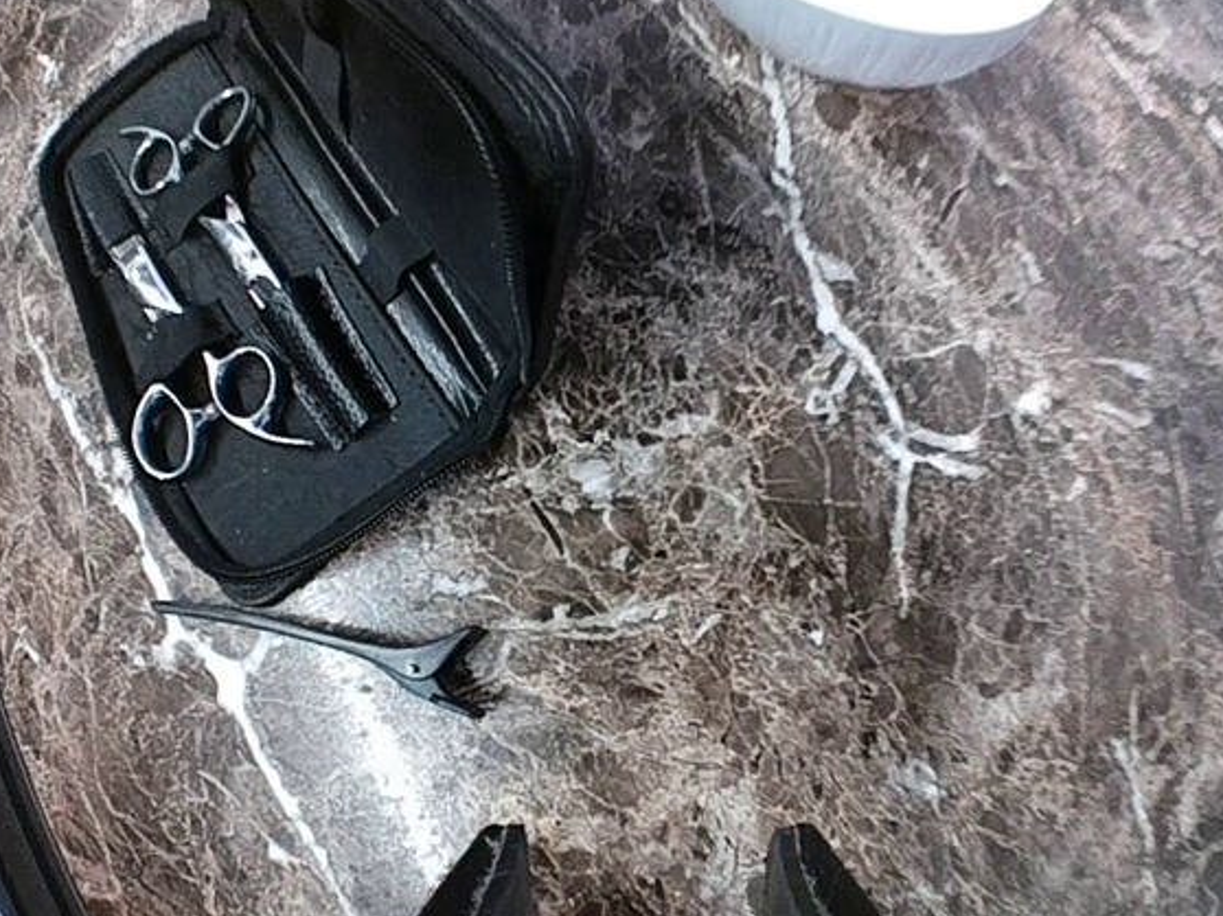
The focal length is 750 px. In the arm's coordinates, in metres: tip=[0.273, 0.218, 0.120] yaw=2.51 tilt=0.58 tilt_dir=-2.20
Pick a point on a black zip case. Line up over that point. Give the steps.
Black zip case: pixel (318, 307)
Where the gripper would land: (649, 717)
Offset right in the picture ≈ -0.100 m
Offset up in the picture ≈ 0.119 m
Picture right, in the arm's axes = (cos(yaw), sin(yaw)) = (cos(2.51), sin(2.51)) = (-0.807, 0.590)
Picture up, in the arm's axes = (-sin(yaw), cos(yaw)) = (-0.590, -0.807)
Move = offset right · picture right + offset up · picture up = -0.100 · (-0.807, 0.590) + 0.119 · (-0.590, -0.807) = (0.010, -0.155) m
New position = tip + move = (0.273, 0.218) + (0.010, -0.155) = (0.283, 0.063) m
Distance to move = √(0.010² + (-0.155)²) = 0.155 m
Lined up to begin with (within 0.02 m)? 0.155 ≥ 0.02, so no
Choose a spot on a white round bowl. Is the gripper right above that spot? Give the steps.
White round bowl: pixel (869, 18)
Where the gripper would land: (649, 717)
Offset right in the picture ≈ 0.056 m
Offset up in the picture ≈ 0.174 m
Picture right, in the arm's axes = (cos(yaw), sin(yaw)) = (cos(2.51), sin(2.51)) = (-0.807, 0.590)
Picture up, in the arm's axes = (-sin(yaw), cos(yaw)) = (-0.590, -0.807)
Move = offset right · picture right + offset up · picture up = 0.056 · (-0.807, 0.590) + 0.174 · (-0.590, -0.807) = (-0.148, -0.107) m
New position = tip + move = (0.273, 0.218) + (-0.148, -0.107) = (0.125, 0.111) m
Distance to move = √((-0.148)² + (-0.107)²) = 0.183 m
Lined up (within 0.02 m)? 0.183 ≥ 0.02, so no
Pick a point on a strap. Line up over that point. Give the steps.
Strap: pixel (395, 246)
Where the gripper would land: (649, 717)
Offset right in the picture ≈ -0.072 m
Offset up in the picture ≈ 0.133 m
Picture right, in the arm's axes = (cos(yaw), sin(yaw)) = (cos(2.51), sin(2.51)) = (-0.807, 0.590)
Picture up, in the arm's axes = (-sin(yaw), cos(yaw)) = (-0.590, -0.807)
Move = offset right · picture right + offset up · picture up = -0.072 · (-0.807, 0.590) + 0.133 · (-0.590, -0.807) = (-0.020, -0.150) m
New position = tip + move = (0.273, 0.218) + (-0.020, -0.150) = (0.253, 0.068) m
Distance to move = √((-0.020)² + (-0.150)²) = 0.151 m
Lined up to begin with (within 0.02 m)? 0.151 ≥ 0.02, so no
